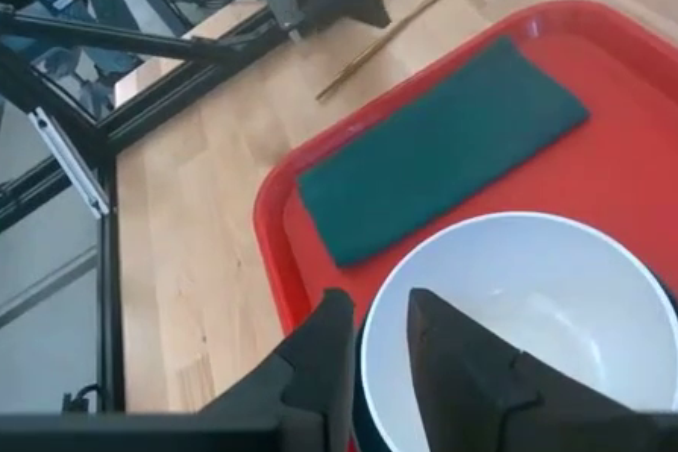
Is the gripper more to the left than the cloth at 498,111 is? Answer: yes
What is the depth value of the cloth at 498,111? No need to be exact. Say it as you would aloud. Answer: forty-two centimetres
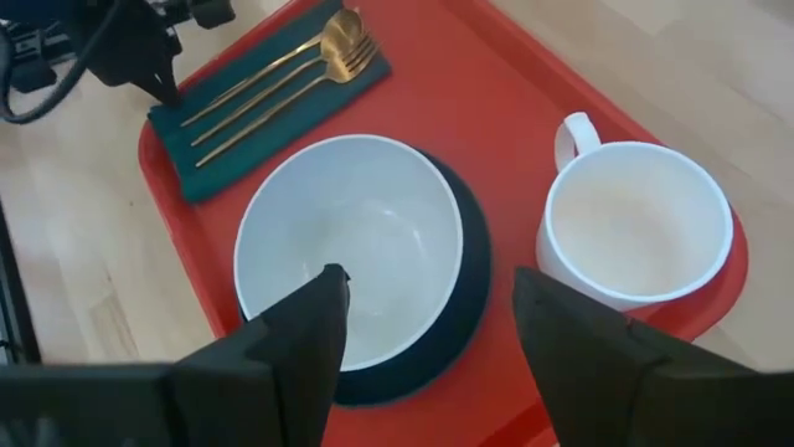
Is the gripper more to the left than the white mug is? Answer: yes
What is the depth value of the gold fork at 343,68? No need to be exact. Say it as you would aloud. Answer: thirty-nine centimetres
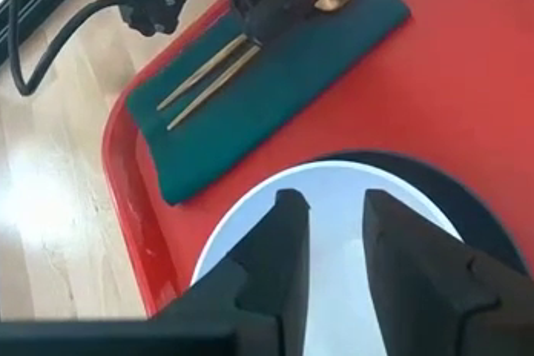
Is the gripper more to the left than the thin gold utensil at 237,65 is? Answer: no
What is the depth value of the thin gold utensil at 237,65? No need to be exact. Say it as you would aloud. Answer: forty-one centimetres
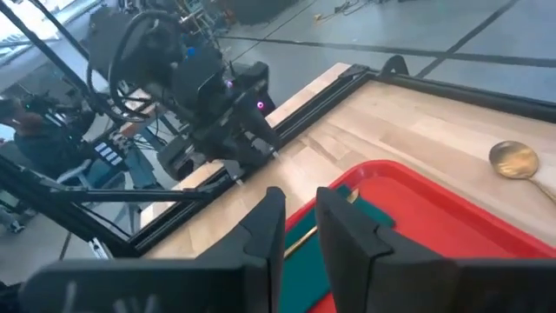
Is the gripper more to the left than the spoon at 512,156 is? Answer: yes
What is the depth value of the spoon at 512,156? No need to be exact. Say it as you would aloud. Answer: thirty-seven centimetres
